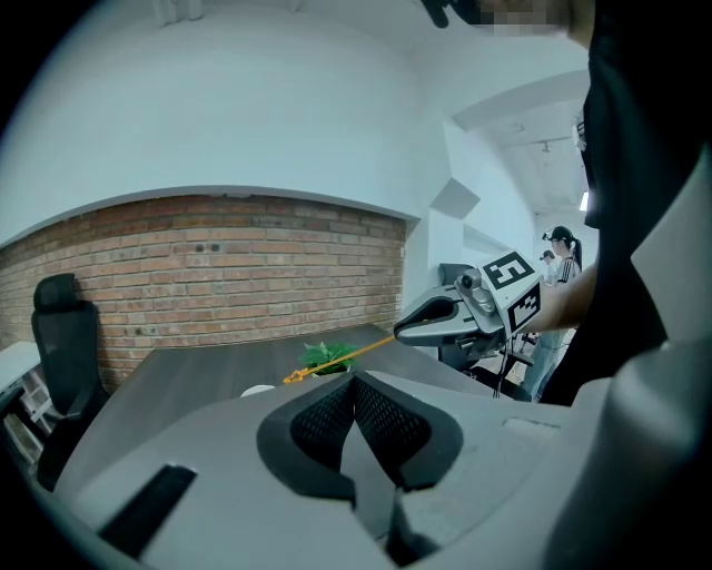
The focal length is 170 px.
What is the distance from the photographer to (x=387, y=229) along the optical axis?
99.0 centimetres

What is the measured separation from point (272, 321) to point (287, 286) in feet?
0.59

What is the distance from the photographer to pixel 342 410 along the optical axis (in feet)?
0.28

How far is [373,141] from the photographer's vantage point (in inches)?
27.96

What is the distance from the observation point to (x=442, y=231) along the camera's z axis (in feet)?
3.14

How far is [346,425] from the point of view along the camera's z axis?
89mm

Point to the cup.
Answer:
(257, 390)

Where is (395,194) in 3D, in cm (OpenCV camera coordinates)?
(20.5, -47.9, 81.8)

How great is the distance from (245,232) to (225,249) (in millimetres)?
114

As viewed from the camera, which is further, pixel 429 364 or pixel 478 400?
pixel 429 364

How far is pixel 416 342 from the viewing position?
0.21m

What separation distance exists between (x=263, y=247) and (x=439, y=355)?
3.402ft

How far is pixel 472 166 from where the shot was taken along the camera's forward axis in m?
0.84

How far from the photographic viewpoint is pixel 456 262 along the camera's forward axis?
1051mm

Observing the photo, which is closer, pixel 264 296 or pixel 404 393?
pixel 404 393

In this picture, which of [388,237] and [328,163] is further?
[388,237]

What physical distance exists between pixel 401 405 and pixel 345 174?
819 mm

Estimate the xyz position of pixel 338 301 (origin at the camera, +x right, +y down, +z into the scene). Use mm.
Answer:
(-97, 91, 894)
